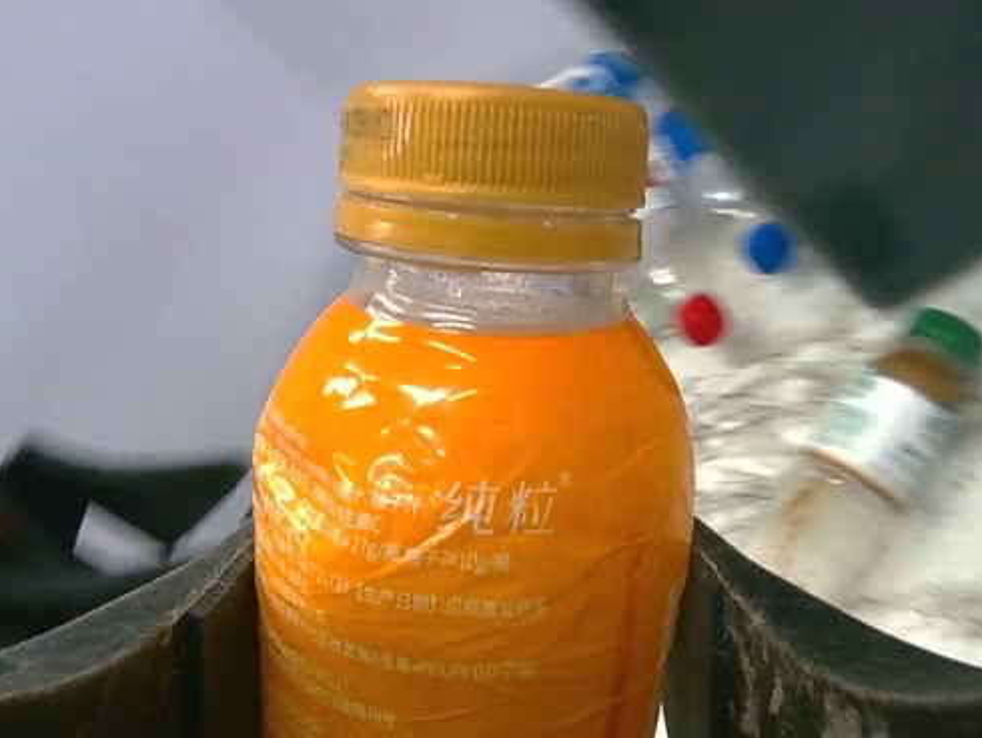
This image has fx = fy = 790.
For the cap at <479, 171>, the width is 2 cm.
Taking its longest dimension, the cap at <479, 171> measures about 4 cm.
